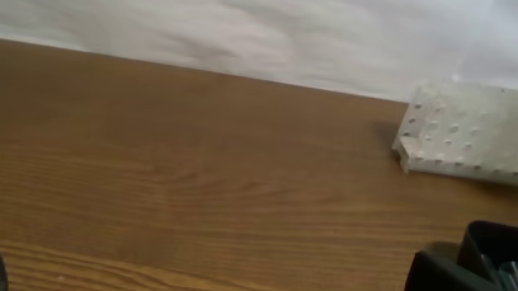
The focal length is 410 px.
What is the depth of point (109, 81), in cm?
56.8
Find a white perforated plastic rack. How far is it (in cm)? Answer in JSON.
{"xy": [486, 134], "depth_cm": 43.0}
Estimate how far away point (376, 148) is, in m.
0.495
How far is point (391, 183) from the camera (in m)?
0.435
